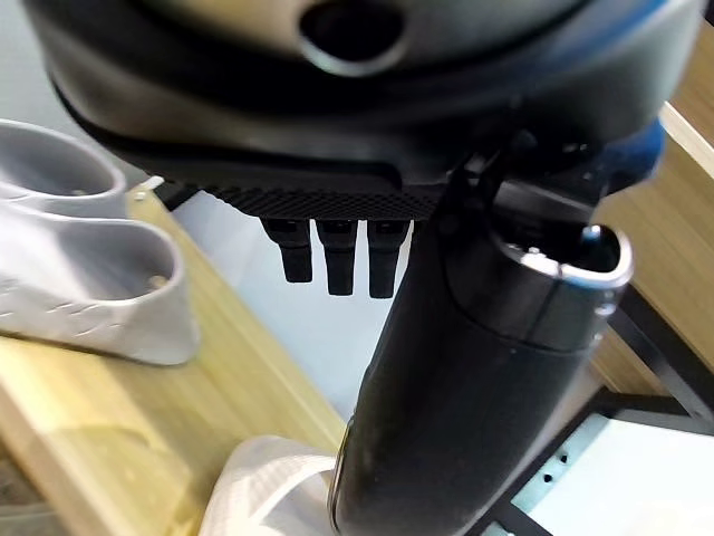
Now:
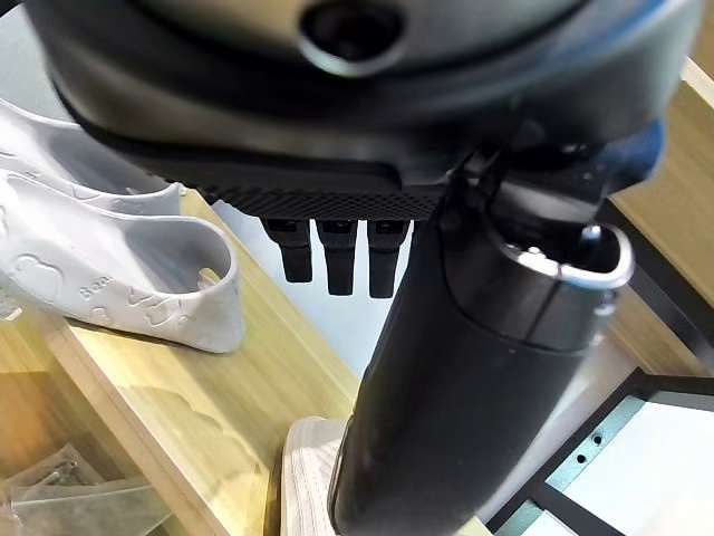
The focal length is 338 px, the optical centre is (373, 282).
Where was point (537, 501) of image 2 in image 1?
[502, 523]
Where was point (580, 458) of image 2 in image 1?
[547, 478]
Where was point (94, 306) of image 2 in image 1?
[2, 311]
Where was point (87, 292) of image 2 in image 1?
out of view
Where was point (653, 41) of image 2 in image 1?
on the gripper
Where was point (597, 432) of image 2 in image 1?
[564, 451]
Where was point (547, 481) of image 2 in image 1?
[512, 502]
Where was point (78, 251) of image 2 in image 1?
out of view
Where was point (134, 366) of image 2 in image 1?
[40, 380]
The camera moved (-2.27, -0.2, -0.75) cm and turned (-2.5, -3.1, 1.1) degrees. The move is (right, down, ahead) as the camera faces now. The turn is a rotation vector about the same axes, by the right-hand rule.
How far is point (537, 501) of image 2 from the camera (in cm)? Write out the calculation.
Match in image 1: (502, 523)
Lens distortion: small
Corrected for the turn = (502, 523) rotated by (2.5, 3.1, -1.1) degrees = (524, 504)
Parallax in x = 524 - 537 = -13 px
Pixels from centre = 524 - 373 = 151 px
Depth = (focal length * move right - pixels from centre * move ahead) / parallax = (338 * (-2.27) - 151 * (-0.75)) / (-13) = (-767.26 - (-113.25)) / (-13) = -654.01 / (-13) = 50.3 cm
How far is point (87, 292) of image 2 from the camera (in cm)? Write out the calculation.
Match in image 1: out of view, so can't triangulate
Estimated depth ~ 16.3 cm
